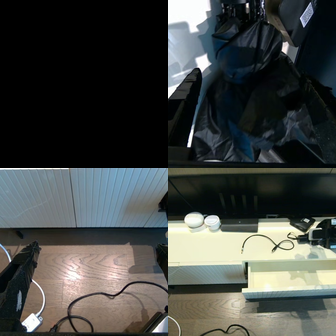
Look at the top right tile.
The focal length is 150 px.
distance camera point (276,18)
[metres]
Around 0.204 m.

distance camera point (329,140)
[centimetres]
Around 8.8 cm.

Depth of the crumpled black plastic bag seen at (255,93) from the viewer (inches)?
Around 6.6 in.

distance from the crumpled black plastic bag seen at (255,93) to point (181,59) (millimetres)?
Around 91 mm.

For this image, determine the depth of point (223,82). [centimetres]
Around 18.7 cm.

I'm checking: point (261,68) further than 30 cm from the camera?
No.

